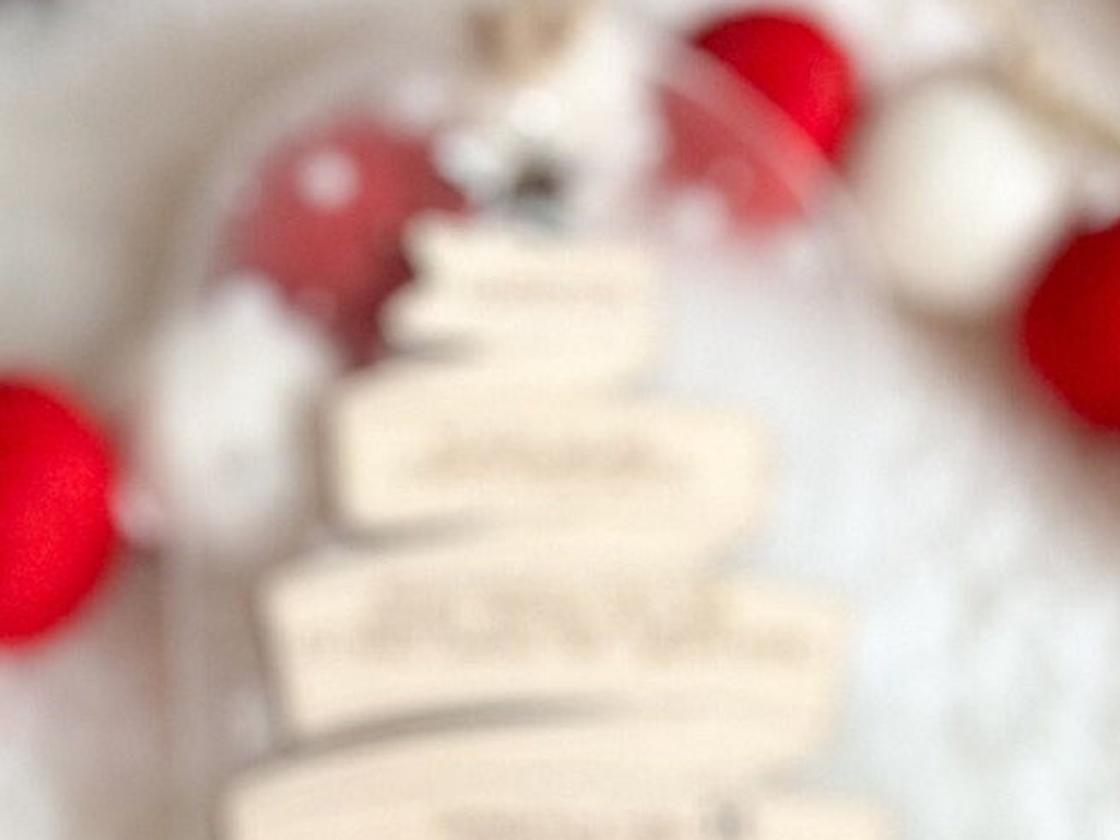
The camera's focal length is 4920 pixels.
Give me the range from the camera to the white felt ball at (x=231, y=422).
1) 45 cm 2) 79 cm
1) 45 cm
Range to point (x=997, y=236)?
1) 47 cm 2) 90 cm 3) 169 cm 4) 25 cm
1) 47 cm
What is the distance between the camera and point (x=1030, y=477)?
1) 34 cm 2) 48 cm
2) 48 cm
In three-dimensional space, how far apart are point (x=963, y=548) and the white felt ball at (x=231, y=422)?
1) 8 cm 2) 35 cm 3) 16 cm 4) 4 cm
1) 8 cm
